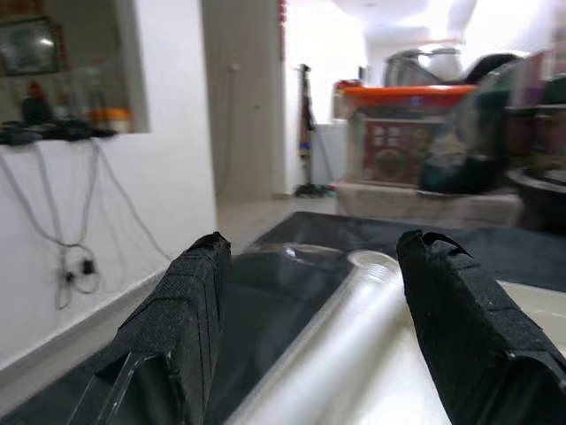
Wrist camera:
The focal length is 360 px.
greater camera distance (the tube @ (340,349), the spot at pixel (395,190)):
spot at pixel (395,190)
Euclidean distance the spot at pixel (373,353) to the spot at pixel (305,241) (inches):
14
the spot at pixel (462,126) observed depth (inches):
37
